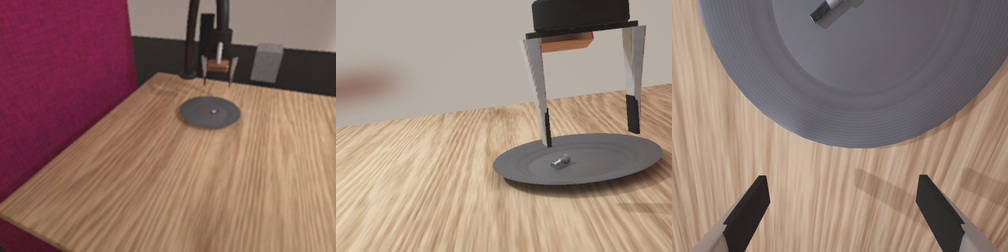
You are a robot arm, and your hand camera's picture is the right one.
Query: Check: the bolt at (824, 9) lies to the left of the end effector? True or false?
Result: true
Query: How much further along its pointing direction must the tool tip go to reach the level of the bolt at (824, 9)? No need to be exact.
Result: 0.05 m along the approach axis.
